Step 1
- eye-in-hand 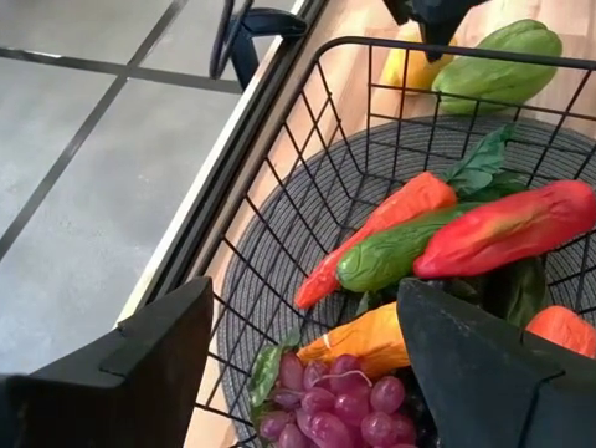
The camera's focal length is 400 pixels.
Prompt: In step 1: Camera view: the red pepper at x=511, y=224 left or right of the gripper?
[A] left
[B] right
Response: [B] right

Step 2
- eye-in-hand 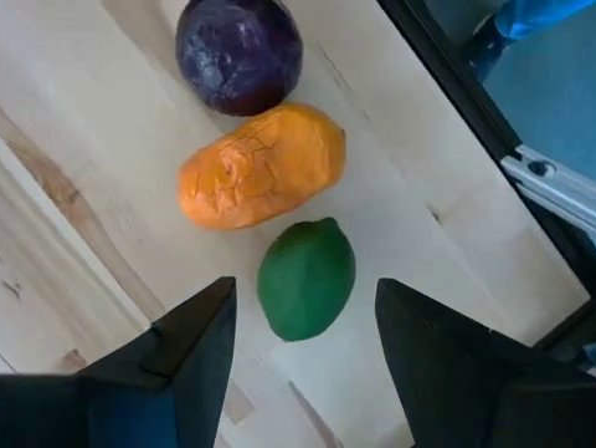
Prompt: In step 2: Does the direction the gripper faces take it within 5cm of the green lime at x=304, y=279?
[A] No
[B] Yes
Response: [B] Yes

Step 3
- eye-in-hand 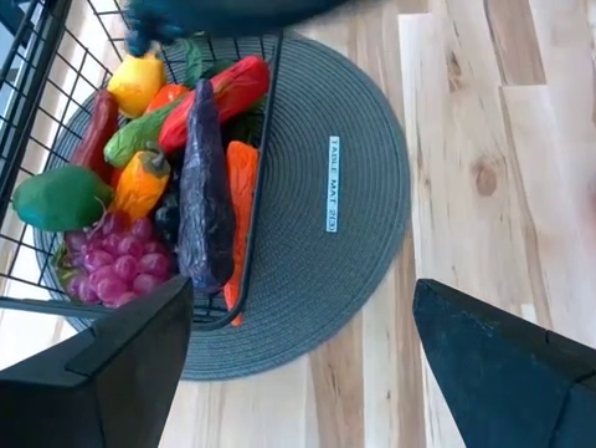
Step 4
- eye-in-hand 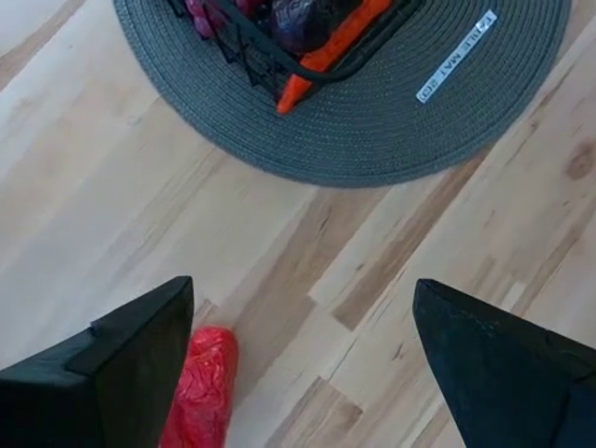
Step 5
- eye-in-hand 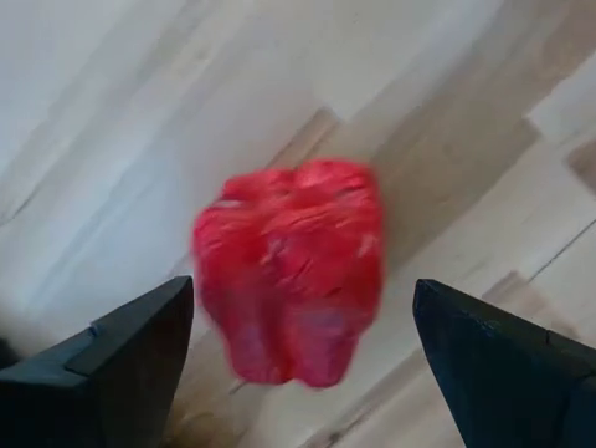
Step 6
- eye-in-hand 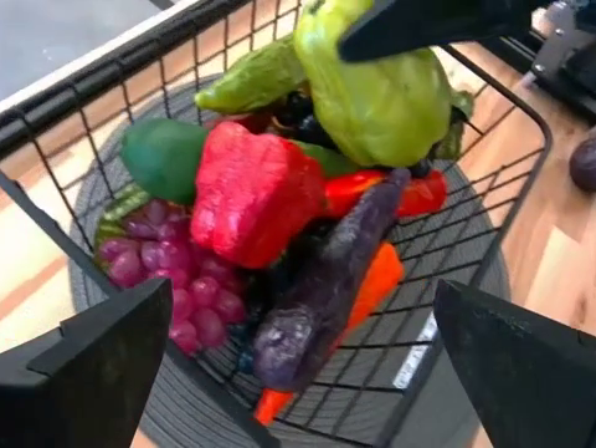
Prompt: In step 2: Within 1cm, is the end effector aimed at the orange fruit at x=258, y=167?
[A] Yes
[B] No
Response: [B] No

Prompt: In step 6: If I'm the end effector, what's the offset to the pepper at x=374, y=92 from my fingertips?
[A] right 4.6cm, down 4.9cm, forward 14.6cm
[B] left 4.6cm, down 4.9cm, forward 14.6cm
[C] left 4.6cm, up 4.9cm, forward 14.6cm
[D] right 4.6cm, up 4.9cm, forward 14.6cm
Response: [D] right 4.6cm, up 4.9cm, forward 14.6cm

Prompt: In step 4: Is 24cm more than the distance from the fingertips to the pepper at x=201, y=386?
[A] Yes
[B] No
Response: [A] Yes

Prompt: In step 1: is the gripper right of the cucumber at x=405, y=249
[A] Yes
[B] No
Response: [B] No

